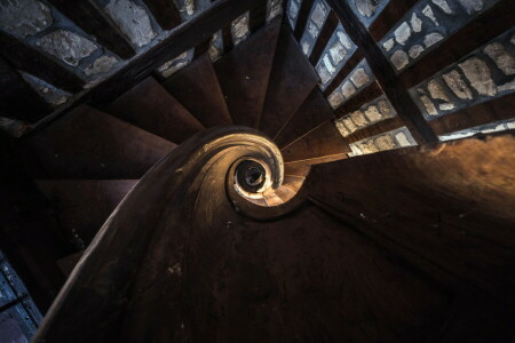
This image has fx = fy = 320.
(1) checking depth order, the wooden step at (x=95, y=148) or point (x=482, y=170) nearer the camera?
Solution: point (x=482, y=170)
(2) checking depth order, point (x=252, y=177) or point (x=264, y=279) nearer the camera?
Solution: point (x=264, y=279)
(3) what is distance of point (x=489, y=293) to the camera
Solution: approximately 0.692 meters
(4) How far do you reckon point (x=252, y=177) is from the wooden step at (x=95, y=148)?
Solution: approximately 1.054 meters
